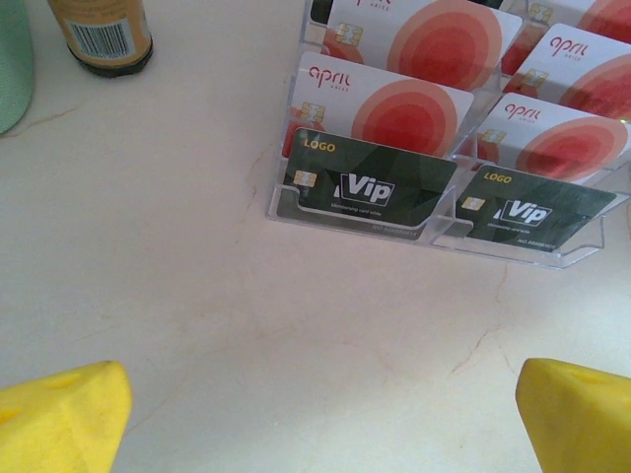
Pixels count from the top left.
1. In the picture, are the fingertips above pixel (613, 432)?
yep
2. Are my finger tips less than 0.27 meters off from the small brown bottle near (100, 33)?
yep
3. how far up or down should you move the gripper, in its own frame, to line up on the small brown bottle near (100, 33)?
up: 0.080 meters
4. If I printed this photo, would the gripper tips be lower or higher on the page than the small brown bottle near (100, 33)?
lower
